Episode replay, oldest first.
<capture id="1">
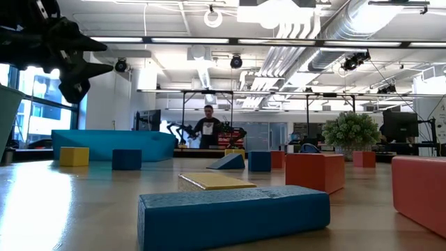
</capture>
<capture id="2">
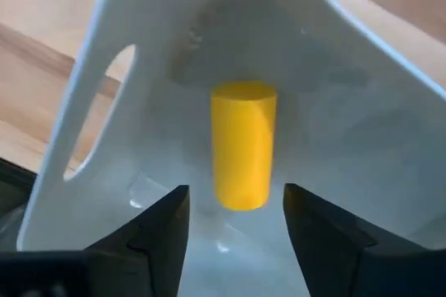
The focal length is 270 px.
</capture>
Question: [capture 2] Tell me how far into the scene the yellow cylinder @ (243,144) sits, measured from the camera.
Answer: 126 mm.

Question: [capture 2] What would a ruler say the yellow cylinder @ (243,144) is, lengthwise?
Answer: 66 mm.

